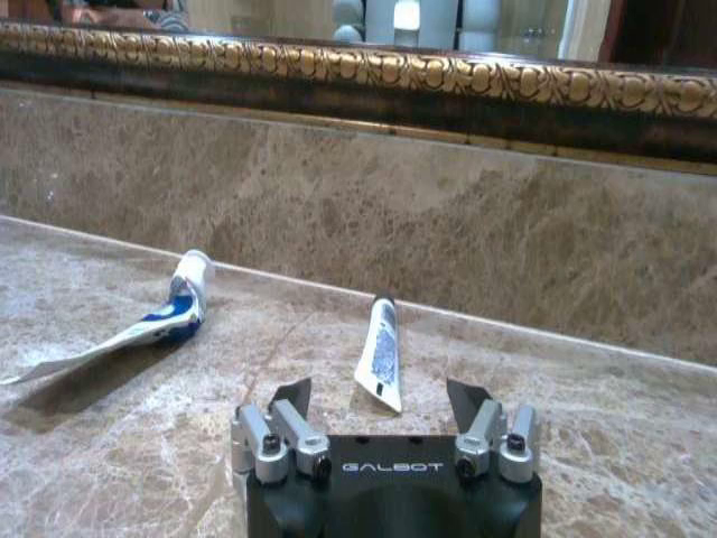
How do the thin tube at x=378, y=353 and point x=589, y=251 compare, which is closer to the camera? the thin tube at x=378, y=353
How do the blue-printed tube at x=147, y=325 and point x=483, y=220 compare, which is closer to the camera? the blue-printed tube at x=147, y=325
How do point x=151, y=334 and point x=270, y=249 compare, which is closer to the camera? point x=151, y=334
What is the Euclidean distance between the blue-printed tube at x=147, y=325 and the thin tube at x=378, y=353 in cm? about 16.4cm
So how far away from us is point x=555, y=183 in this picture in cm? about 32.2cm
What distance separates point x=52, y=271 from the camera in cm? about 35.8cm
Distance of point x=413, y=73 from camera < 50cm? (yes/no) yes
